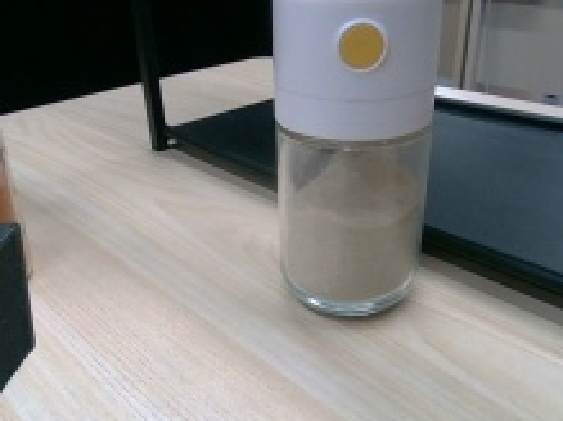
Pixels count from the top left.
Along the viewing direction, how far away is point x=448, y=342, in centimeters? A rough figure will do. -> roughly 22 cm
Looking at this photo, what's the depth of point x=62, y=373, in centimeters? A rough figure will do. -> roughly 21 cm
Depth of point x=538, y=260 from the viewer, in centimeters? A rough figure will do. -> roughly 26 cm
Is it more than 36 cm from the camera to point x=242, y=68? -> yes
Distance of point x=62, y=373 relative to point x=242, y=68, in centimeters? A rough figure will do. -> roughly 50 cm
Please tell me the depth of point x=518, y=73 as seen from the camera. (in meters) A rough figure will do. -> roughly 1.54 m
